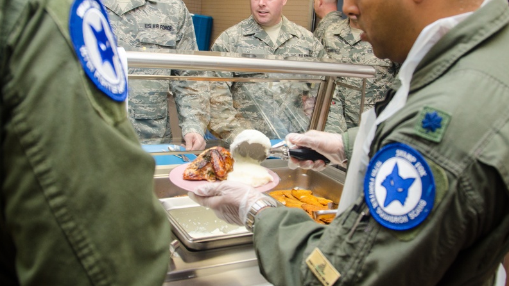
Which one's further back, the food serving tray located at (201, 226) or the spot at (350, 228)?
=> the food serving tray located at (201, 226)
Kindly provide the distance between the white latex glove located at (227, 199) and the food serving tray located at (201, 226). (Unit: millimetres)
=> about 239 millimetres
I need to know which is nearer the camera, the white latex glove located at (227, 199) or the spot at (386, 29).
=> the spot at (386, 29)
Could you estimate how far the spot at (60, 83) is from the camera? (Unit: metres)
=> about 0.883 metres
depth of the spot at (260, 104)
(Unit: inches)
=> about 78.5 inches
